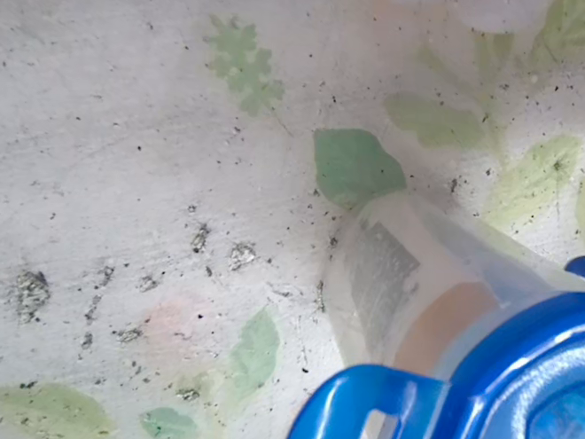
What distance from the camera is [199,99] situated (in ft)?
0.776

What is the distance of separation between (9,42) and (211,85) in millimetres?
61

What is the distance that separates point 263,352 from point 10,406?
0.087 metres

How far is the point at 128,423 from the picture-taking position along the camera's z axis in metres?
0.262

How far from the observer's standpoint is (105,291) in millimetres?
249

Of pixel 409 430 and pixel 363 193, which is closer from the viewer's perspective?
pixel 409 430

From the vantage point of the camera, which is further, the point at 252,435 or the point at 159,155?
the point at 252,435

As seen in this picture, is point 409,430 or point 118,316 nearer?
point 409,430

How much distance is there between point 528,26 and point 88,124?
0.174m

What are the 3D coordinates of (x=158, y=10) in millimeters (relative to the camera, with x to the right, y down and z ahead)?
(-43, -69, 229)

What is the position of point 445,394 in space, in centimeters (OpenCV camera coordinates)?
(3.1, 3.4, 12.0)

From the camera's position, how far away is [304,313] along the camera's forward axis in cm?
25.9

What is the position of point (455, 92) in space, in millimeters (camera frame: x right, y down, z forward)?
(69, -51, 244)

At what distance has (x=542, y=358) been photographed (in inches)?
4.49

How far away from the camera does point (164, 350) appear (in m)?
0.257

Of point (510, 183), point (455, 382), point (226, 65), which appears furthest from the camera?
point (510, 183)

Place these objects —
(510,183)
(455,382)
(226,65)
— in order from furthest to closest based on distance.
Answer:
(510,183) > (226,65) > (455,382)

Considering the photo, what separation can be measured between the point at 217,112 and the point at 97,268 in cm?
6.8

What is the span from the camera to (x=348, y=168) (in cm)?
24.7

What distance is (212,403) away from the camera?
0.264 metres

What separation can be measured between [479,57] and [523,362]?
0.530ft

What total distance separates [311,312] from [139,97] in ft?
0.330

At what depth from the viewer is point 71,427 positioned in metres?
0.259
